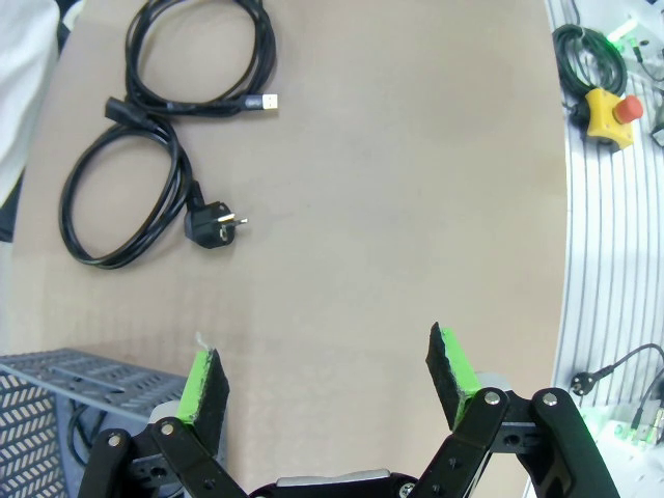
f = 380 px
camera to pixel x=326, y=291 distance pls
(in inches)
12.6 in.
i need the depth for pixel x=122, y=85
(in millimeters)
332 mm.
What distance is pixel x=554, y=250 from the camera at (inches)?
12.8 in.
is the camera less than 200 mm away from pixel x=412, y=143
Nope.
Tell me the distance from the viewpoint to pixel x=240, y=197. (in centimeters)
32.5 cm.
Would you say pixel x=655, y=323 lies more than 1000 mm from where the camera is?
Nope.
